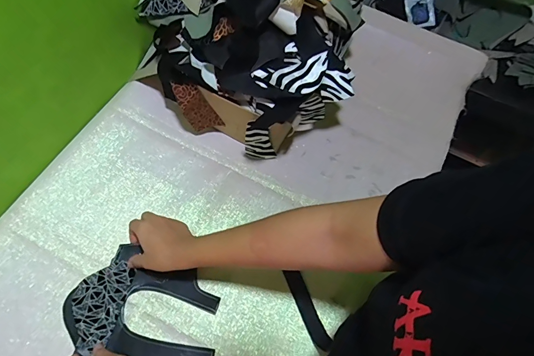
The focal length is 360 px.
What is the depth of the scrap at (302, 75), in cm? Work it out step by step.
Edge pixels: (253, 71), (354, 95)
True size: about 16.3 cm
Size in pixels = sqrt((354 - 253)^2 + (95 - 71)^2) = 104 px
Distance from the camera = focal length * true size / size in pixels = 360 * 16.3 / 104 = 56.4 cm
